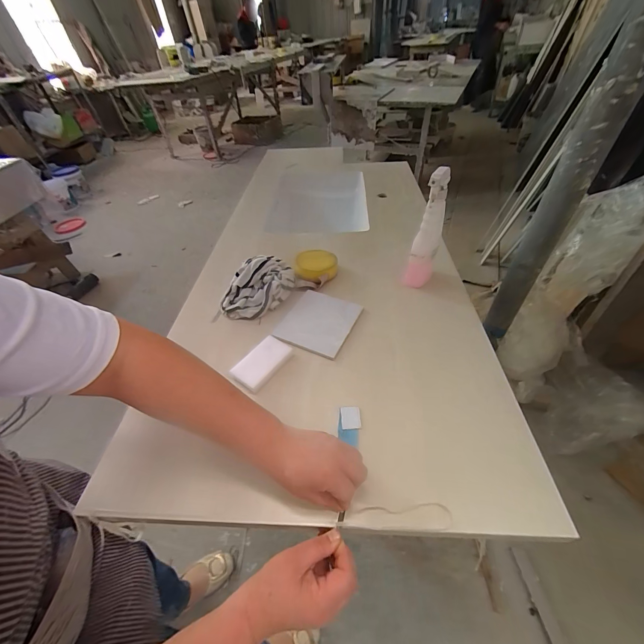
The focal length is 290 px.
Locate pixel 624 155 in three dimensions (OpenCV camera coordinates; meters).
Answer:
(1.232, -0.676, 1.199)

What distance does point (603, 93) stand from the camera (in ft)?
2.00

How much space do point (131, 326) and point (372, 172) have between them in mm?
1082

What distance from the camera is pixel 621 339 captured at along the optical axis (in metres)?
1.14

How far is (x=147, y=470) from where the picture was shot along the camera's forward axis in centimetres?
39.5

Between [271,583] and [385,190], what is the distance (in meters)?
1.06

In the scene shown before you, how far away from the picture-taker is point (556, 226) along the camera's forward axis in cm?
78.2

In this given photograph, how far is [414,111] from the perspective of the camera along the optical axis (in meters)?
2.34

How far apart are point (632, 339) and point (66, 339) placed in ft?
5.41

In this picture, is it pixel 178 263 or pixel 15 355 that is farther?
pixel 178 263

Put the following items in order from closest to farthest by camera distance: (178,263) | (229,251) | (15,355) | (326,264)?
1. (15,355)
2. (326,264)
3. (229,251)
4. (178,263)

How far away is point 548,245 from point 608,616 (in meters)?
1.04

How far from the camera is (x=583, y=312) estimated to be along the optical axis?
3.822 ft

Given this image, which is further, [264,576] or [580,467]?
[580,467]

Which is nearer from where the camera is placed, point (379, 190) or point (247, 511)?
point (247, 511)

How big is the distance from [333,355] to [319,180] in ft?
2.91

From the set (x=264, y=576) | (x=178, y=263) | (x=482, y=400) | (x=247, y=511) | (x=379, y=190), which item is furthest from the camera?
(x=178, y=263)

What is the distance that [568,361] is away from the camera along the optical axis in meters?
1.17

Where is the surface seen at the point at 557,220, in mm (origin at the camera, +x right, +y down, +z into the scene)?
(629, -272, 787)

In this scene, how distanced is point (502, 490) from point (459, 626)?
30.41 inches

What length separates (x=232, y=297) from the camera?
2.138 ft

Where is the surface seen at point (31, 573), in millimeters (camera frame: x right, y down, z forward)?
(-305, 263, 309)

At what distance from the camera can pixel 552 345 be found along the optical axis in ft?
3.50
